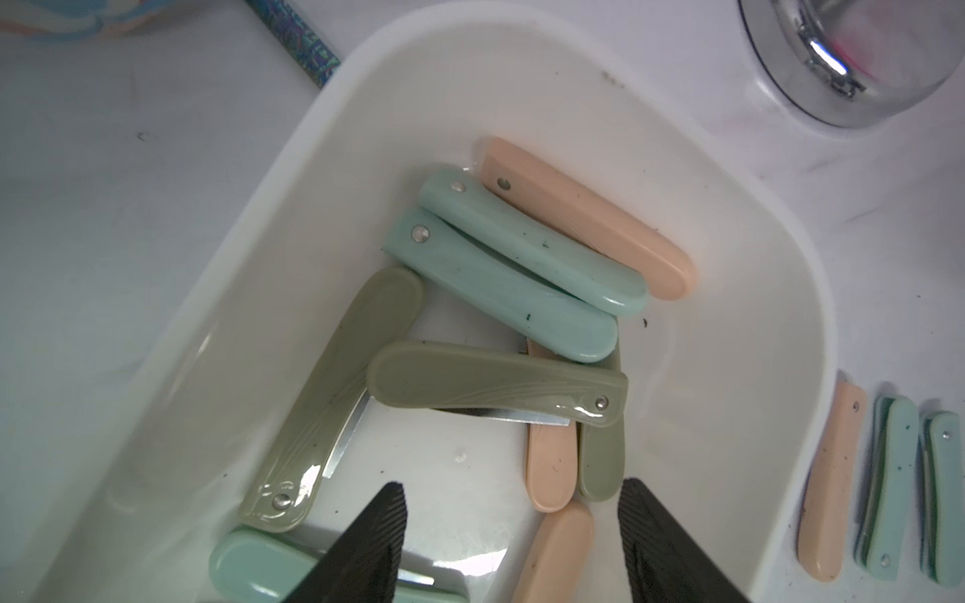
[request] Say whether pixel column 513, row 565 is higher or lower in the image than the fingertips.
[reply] lower
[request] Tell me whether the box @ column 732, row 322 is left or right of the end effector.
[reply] right
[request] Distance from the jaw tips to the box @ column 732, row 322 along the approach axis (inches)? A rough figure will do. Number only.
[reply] 2
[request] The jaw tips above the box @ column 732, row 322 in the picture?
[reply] no
